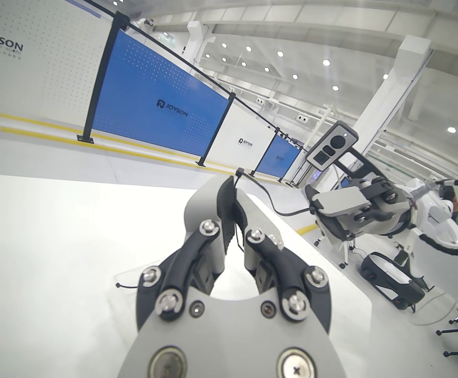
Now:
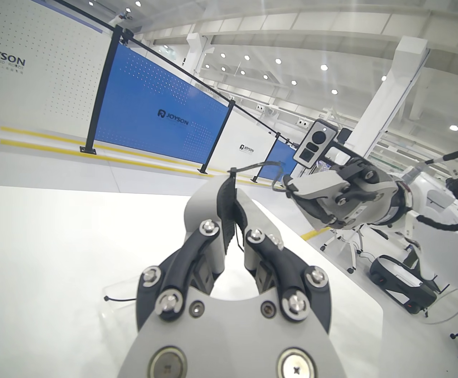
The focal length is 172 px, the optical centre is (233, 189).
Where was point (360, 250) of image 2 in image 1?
[353, 247]
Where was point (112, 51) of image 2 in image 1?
[112, 38]
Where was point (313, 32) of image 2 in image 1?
[317, 25]
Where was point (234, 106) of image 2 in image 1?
[234, 98]
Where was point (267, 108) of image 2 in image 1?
[267, 101]
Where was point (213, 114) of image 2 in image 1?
[213, 106]
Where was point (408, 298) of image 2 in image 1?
[396, 294]
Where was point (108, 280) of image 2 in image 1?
[116, 269]
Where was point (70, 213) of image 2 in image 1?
[75, 205]
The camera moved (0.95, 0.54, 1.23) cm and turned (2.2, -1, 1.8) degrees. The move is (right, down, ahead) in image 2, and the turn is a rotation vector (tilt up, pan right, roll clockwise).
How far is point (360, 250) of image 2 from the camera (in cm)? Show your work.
Match in image 1: (353, 247)
Lens distortion: too large to triangulate
Estimated depth: about 283.9 cm
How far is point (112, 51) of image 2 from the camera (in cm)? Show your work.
Match in image 1: (112, 38)
Lens distortion: too large to triangulate
Estimated depth: about 129.9 cm
